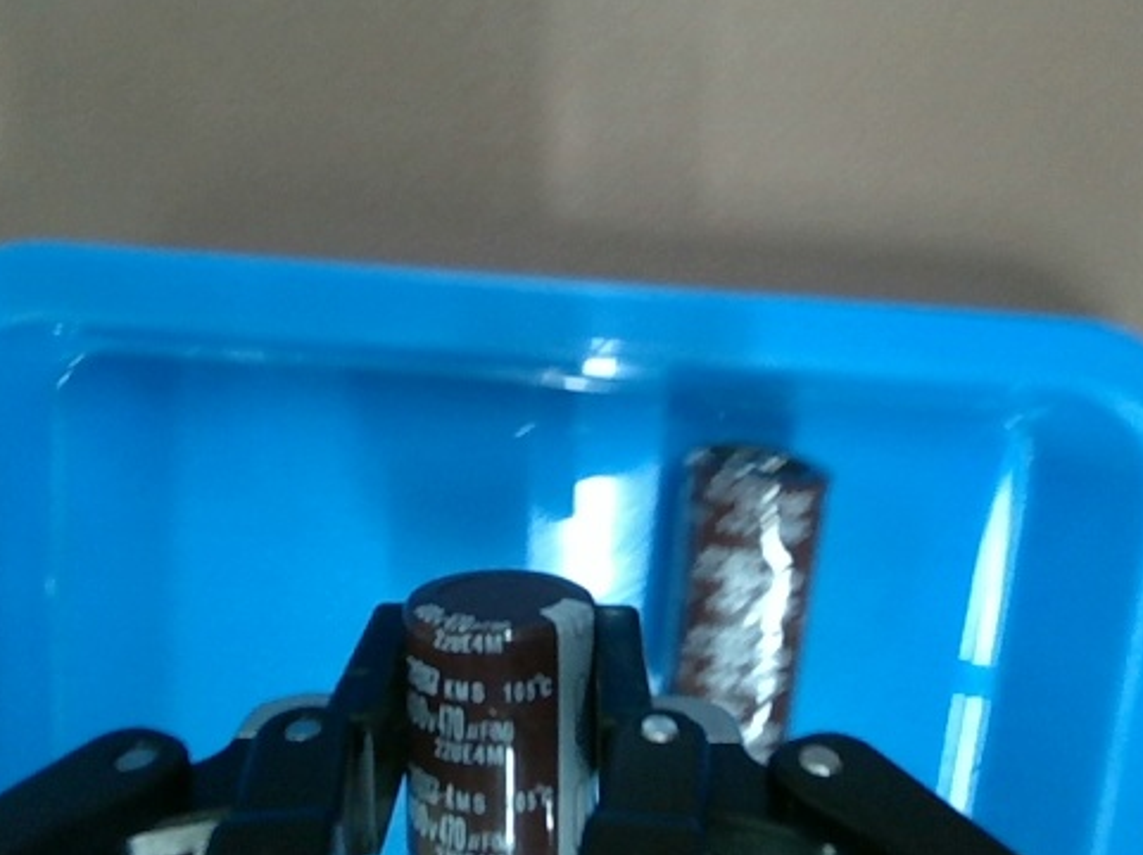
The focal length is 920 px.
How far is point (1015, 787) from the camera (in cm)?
21.4
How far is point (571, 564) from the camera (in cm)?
20.7
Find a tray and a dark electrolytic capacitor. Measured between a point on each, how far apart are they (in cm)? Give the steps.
Tray: pixel (143, 476), depth ~ 19.5 cm
Dark electrolytic capacitor: pixel (752, 497), depth ~ 18.1 cm
Offset across the image ~ 12.6 cm
Depth offset = 19.5 - 18.1 = 1.4 cm
Distance = sqrt(offset across the image**2 + depth offset**2) = sqrt(12.6**2 + 1.4**2) = 12.7 cm
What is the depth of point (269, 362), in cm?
19.4
